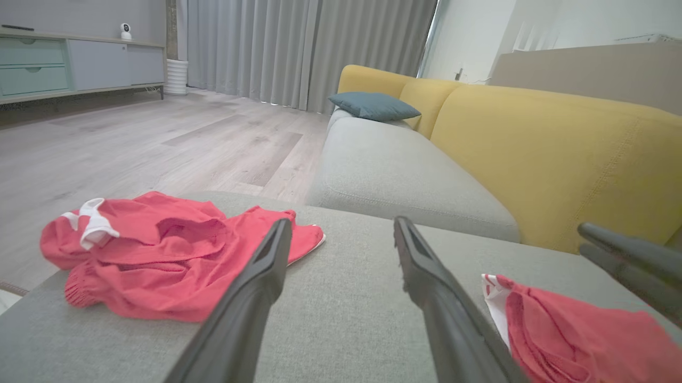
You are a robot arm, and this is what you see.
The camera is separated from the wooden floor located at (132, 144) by 145.2 centimeters.
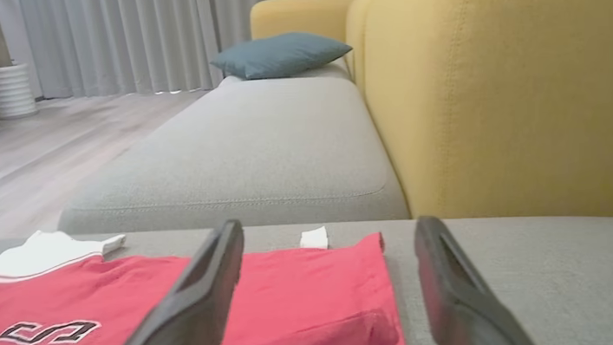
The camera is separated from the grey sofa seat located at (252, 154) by 74.7 centimeters.
